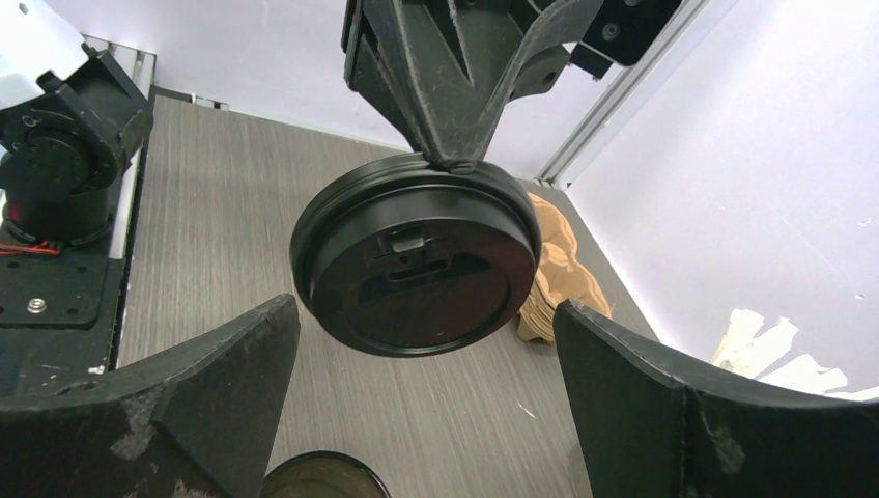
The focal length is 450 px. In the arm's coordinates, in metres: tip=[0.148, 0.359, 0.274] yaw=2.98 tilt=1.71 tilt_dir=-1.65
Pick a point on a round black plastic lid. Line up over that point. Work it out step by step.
Round black plastic lid: at (416, 243)
Where the gripper would land: (424, 309)
Error right in the image ≈ -0.015 m
Error up in the image ≈ 0.001 m
Image right, in the arm's axes = (cos(yaw), sin(yaw)) = (cos(2.98), sin(2.98)) = (-0.987, 0.161)
Image up, in the arm's axes = (-sin(yaw), cos(yaw)) = (-0.161, -0.987)
Move = error right * image right + error up * image up = -0.015 * (-0.987, 0.161) + 0.001 * (-0.161, -0.987) = (0.015, -0.003) m
New position = tip + move = (0.148, 0.359) + (0.015, -0.003) = (0.163, 0.356) m
Distance to move = sqrt(0.015^2 + (-0.003)^2) = 0.015 m
Lined up already (within 0.02 m)? 0.015 < 0.02, so yes
